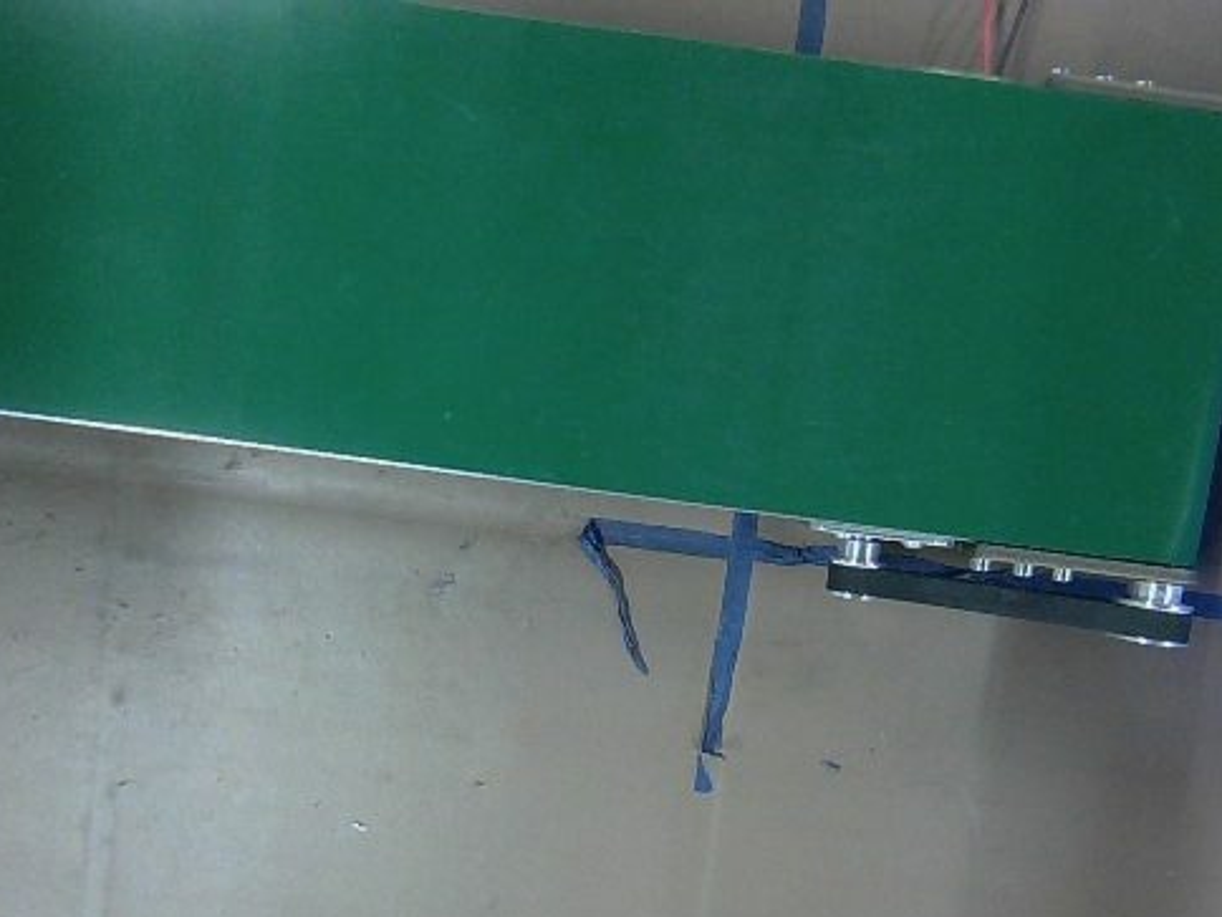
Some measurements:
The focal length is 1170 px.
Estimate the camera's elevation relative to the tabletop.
~47.2cm
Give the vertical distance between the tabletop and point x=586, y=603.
~0.0cm
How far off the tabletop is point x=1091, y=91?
~6.8cm
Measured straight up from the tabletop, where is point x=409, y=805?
~0.0cm
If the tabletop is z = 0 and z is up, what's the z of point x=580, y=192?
~7.0cm
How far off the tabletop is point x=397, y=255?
~7.0cm
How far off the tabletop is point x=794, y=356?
~7.0cm
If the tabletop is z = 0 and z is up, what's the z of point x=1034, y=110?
~7.0cm
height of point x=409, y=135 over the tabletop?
~6.9cm
